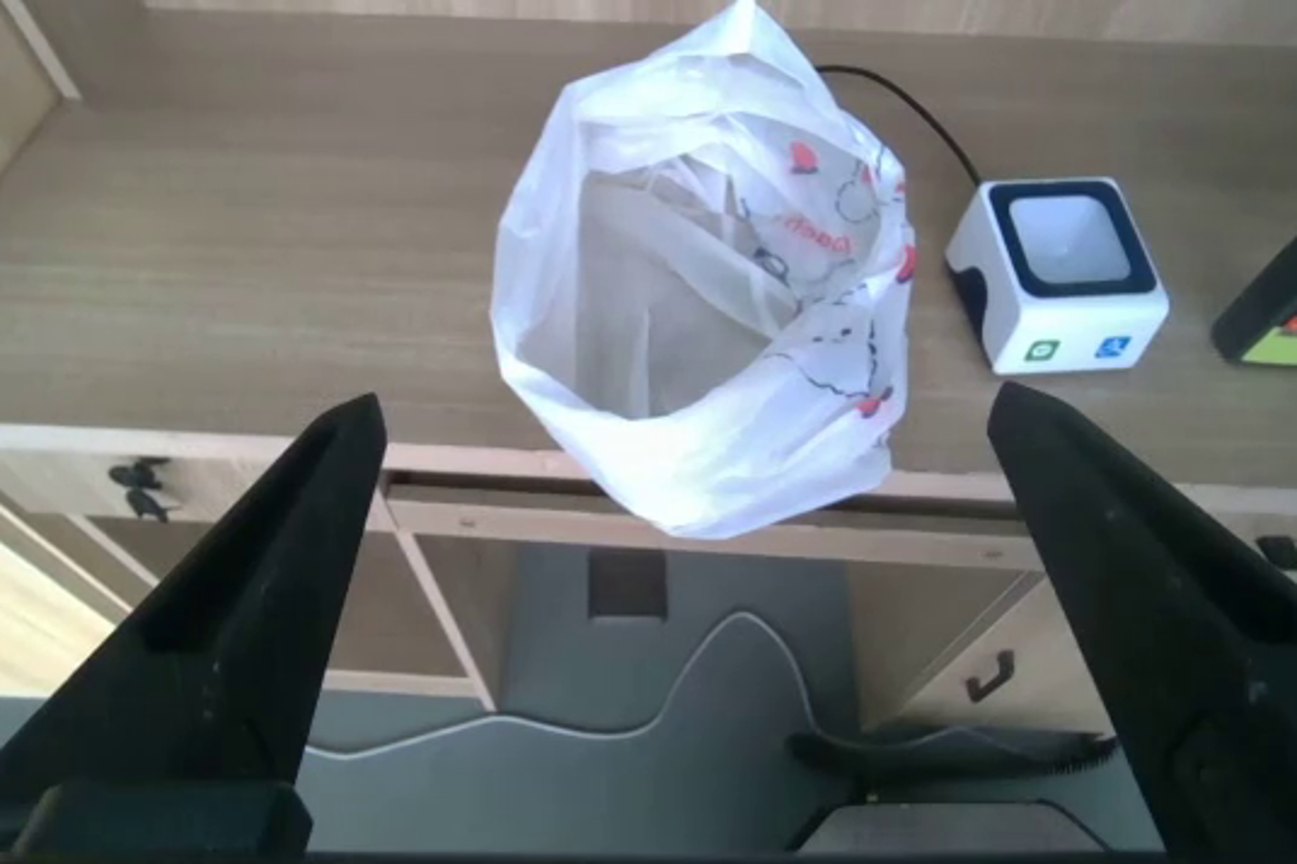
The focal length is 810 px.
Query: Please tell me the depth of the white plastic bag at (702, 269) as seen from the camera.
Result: I'd say 0.538 m.
